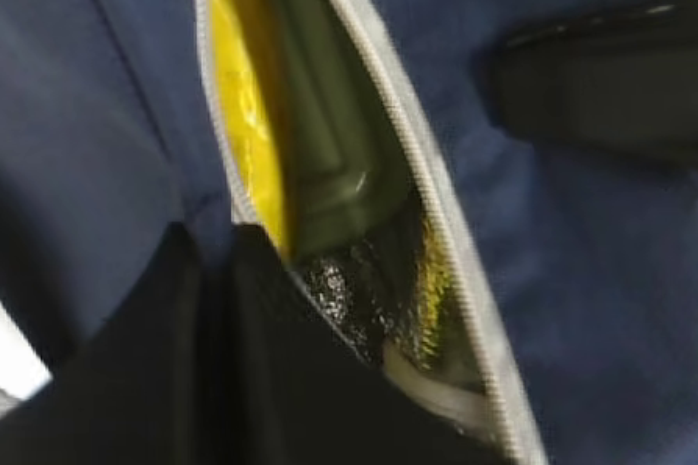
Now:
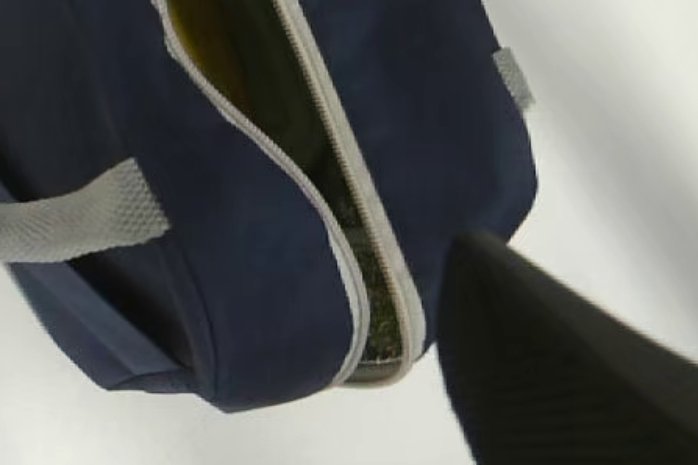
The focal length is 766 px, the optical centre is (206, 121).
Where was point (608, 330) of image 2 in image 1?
on the gripper
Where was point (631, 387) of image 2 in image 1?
on the gripper
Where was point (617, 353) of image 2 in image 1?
on the gripper
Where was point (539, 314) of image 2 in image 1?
on the gripper
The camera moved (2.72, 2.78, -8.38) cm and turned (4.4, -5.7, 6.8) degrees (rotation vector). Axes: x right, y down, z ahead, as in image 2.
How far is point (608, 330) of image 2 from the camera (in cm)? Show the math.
Match in image 1: it moves with the camera, so can't triangulate
Depth by eye ~ 9.0 cm
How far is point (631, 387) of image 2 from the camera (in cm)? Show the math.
Match in image 1: it moves with the camera, so can't triangulate
Depth by eye ~ 7.7 cm
